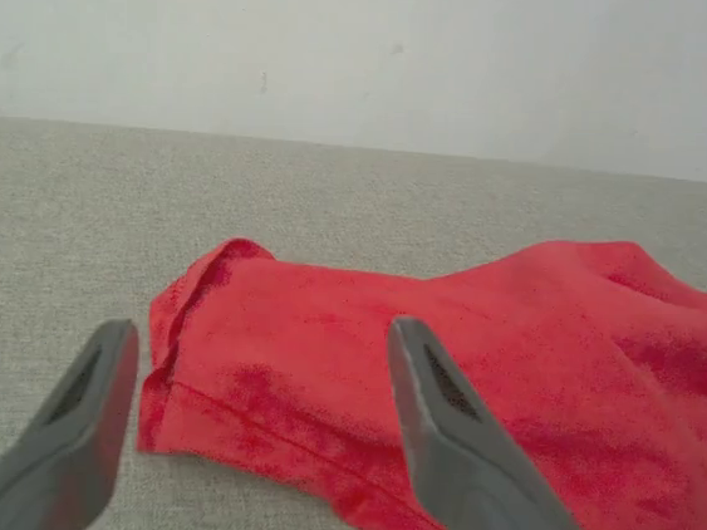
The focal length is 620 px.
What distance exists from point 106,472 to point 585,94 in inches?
28.72

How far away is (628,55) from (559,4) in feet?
0.366

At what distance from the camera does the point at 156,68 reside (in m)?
0.572

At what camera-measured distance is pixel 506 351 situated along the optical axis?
0.206 meters

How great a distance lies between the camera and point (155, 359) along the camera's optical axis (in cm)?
22.0

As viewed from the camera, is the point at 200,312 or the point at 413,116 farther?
the point at 413,116

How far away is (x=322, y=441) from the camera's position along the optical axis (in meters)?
0.203

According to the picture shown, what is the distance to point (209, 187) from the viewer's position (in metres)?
0.360

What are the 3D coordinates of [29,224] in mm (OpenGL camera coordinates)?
(-157, 20, -285)

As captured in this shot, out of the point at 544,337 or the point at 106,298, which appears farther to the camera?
the point at 106,298

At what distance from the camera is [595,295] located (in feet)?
0.728

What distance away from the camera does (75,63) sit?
55.0 centimetres

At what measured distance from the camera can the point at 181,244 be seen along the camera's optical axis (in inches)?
11.72

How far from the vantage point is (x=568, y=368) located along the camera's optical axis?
0.196m

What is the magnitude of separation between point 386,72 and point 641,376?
503mm

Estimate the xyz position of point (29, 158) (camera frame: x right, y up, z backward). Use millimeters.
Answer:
(-191, 63, -347)

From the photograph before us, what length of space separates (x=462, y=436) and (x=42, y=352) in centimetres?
19.1

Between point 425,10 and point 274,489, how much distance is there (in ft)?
1.731

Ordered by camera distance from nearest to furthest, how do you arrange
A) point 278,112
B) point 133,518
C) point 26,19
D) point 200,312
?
point 133,518
point 200,312
point 26,19
point 278,112

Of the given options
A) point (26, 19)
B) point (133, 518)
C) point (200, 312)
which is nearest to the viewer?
point (133, 518)

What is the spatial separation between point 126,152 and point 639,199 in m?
0.389

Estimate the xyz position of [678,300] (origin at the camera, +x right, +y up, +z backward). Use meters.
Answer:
(0.129, -0.015, -0.259)
